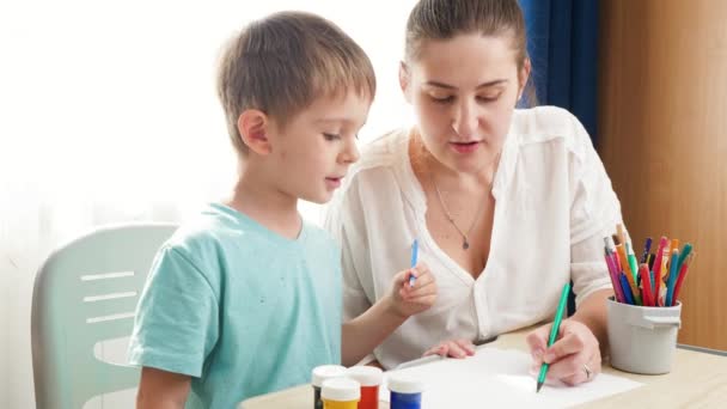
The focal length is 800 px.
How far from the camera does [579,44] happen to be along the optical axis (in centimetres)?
258

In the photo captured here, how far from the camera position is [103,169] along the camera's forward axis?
1718 millimetres

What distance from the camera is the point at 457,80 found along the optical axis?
4.10 ft

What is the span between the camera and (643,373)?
3.36 feet

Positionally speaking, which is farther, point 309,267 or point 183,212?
point 183,212

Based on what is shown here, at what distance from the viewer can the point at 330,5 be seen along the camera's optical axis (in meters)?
2.07

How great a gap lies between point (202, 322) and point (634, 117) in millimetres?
1911

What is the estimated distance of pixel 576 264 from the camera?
140 centimetres

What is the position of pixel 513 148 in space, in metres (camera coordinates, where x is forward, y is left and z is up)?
(1.44, -0.27, 0.10)

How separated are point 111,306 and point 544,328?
634 millimetres

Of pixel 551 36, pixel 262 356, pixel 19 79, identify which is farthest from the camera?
pixel 551 36

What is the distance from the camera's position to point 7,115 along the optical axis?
1.58 meters

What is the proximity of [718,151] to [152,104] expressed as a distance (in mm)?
1563

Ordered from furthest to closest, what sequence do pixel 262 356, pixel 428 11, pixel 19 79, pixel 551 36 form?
pixel 551 36, pixel 19 79, pixel 428 11, pixel 262 356

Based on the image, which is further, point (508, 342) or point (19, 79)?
point (19, 79)

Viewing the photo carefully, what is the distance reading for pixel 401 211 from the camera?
4.58 ft

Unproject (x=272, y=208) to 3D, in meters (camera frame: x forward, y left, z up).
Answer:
(1.12, 0.13, -0.01)

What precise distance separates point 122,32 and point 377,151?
0.65 meters

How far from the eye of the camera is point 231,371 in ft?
3.40

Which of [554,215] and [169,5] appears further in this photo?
[169,5]

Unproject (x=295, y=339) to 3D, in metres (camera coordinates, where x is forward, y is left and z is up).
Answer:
(1.08, 0.09, -0.18)

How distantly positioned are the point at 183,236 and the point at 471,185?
2.01 feet

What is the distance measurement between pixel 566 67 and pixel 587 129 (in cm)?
21
